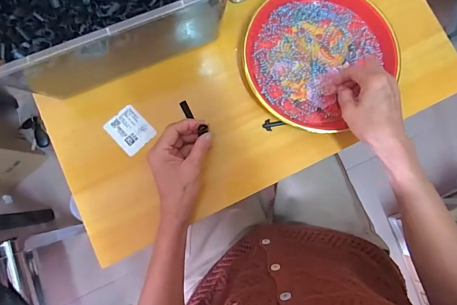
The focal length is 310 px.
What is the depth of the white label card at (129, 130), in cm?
43.4
